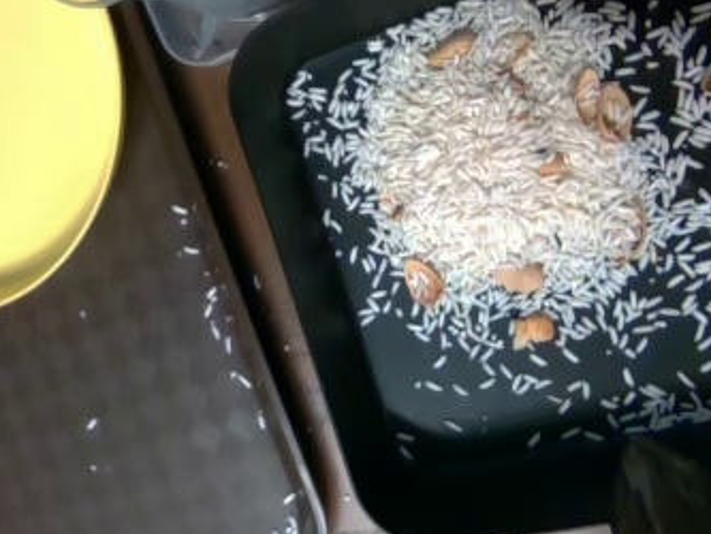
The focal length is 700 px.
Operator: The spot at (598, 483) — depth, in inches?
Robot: 10.1 in
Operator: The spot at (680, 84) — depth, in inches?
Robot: 9.6 in
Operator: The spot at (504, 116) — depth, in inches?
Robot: 9.6 in
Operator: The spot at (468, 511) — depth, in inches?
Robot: 10.3 in
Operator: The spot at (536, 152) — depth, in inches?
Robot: 9.8 in
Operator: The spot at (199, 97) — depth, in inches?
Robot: 10.7 in
